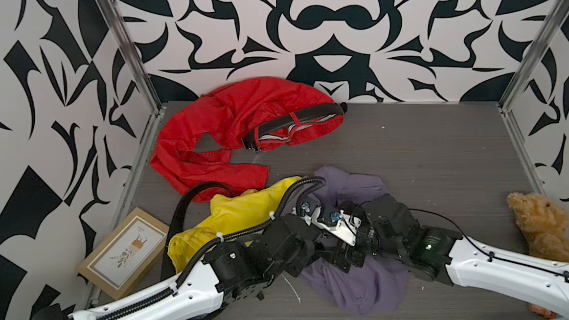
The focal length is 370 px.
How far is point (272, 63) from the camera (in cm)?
114.2
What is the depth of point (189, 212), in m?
0.980
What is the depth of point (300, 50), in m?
1.113
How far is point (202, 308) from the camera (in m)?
0.506
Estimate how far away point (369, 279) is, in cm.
79.2
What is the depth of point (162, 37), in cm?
107.1
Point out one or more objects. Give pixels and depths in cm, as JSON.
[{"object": "purple trousers", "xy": [377, 284], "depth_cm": 79.1}, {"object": "brown teddy bear", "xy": [543, 223], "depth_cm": 87.7}, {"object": "black belt in red trousers", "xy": [251, 141], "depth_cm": 103.1}, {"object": "framed picture", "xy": [123, 256], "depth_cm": 89.5}]
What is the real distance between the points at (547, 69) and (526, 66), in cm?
6.4
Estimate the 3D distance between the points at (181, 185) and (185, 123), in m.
0.170
